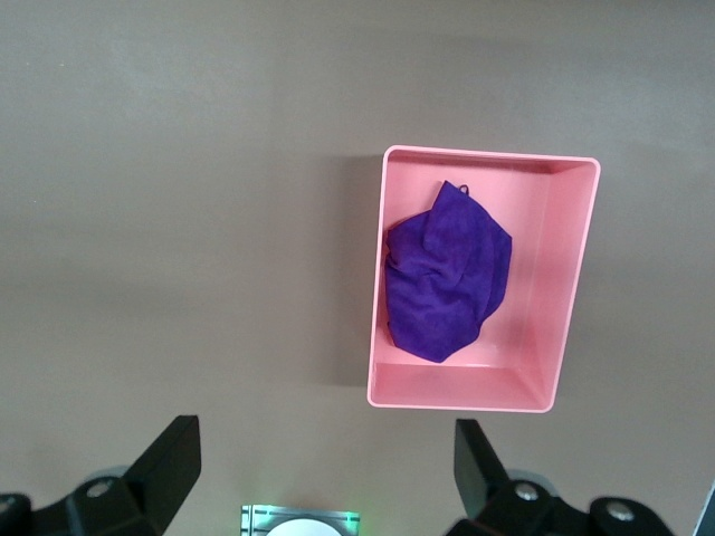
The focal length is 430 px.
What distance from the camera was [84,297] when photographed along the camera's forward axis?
0.61m

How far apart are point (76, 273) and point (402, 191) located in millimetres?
467

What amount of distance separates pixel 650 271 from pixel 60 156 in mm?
821

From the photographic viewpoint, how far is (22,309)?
2.010ft

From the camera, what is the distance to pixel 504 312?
2.058ft

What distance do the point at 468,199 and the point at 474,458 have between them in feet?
1.58

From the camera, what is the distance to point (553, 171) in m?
0.57

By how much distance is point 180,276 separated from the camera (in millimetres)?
602

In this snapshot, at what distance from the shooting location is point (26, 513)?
102mm

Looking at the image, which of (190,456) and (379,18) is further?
(379,18)

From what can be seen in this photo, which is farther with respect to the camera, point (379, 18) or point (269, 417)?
point (269, 417)

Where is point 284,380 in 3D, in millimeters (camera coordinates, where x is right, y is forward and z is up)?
(-114, 650, -166)

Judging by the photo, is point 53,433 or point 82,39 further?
point 53,433

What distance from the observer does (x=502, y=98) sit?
1.797 feet

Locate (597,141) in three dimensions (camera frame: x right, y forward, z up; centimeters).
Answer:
(31.1, 56.4, 16.9)

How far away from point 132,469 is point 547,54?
606 millimetres

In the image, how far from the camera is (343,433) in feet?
2.22
